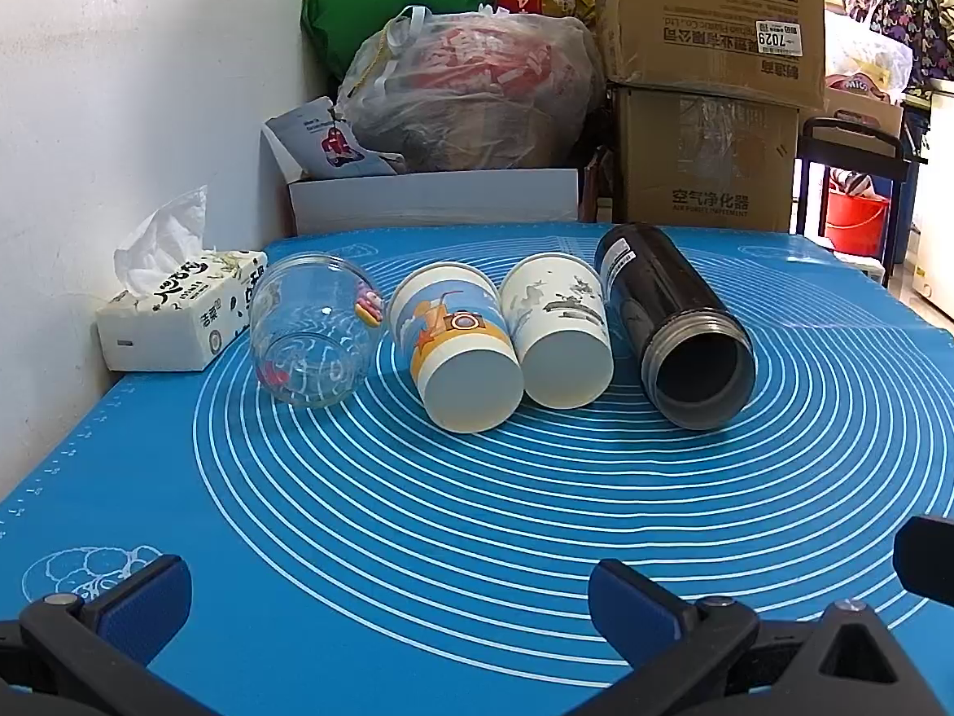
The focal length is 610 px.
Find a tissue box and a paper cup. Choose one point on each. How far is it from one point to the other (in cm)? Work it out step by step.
Tissue box: at (173, 328), depth ≈ 39.0 cm
Paper cup: at (444, 314), depth ≈ 30.6 cm
Offset in the image plane ≈ 17.5 cm
Depth offset = 39.0 - 30.6 = 8.4 cm
Total distance = sqrt(offset in the image plane^2 + depth offset^2) = sqrt(17.5^2 + 8.4^2) = 19.4 cm
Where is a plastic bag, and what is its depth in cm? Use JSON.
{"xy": [481, 90], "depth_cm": 67.4}
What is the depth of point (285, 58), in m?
0.73
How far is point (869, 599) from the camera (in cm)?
17.5
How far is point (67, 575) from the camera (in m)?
0.24
